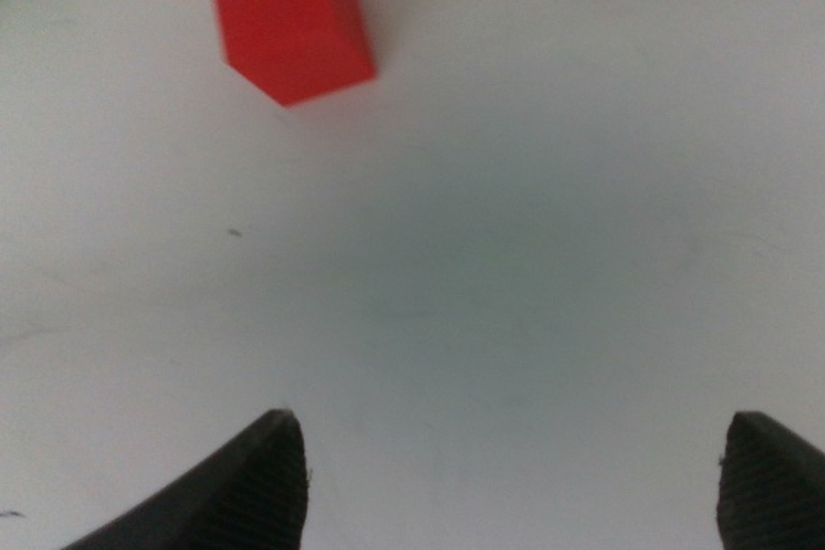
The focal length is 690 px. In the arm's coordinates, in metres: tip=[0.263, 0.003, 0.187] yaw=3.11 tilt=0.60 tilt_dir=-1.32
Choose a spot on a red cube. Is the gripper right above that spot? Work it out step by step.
Red cube: pixel (294, 45)
Spot straight below the gripper: (570, 448)
Error right in the image ≈ -0.107 m
Error up in the image ≈ 0.165 m
Image right, in the arm's axes = (cos(yaw), sin(yaw)) = (cos(3.11), sin(3.11)) = (-1.000, 0.032)
Image up, in the arm's axes = (-sin(yaw), cos(yaw)) = (-0.032, -1.000)
Move = error right × image right + error up × image up = -0.107 × (-1.000, 0.032) + 0.165 × (-0.032, -1.000) = (0.102, -0.168) m
Goal = tip + move = (0.263, 0.003) + (0.102, -0.168) = (0.365, -0.165) m
Distance to move = √(0.102² + (-0.168)²) = 0.197 m
Lined up (within 0.02 m)? 0.197 ≥ 0.02, so no
